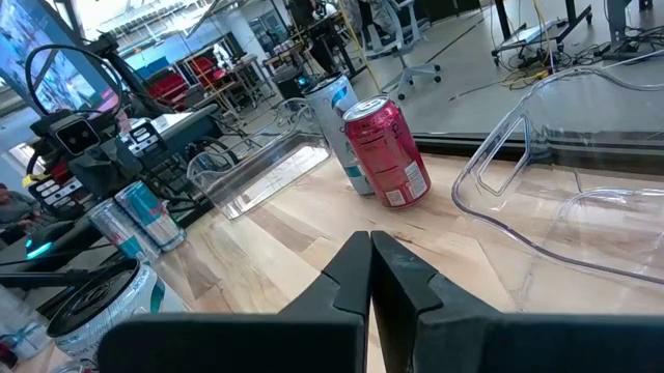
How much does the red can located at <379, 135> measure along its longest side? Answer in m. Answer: roughly 0.129 m
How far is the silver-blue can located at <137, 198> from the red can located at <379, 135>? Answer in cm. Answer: roughly 47.9 cm
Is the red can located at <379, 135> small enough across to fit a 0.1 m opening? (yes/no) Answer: yes
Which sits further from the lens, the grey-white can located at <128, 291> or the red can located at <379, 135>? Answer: the red can
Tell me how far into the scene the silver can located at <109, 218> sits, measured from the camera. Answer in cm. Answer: roughly 57.5 cm
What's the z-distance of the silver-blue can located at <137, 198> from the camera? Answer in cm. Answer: roughly 59.8 cm
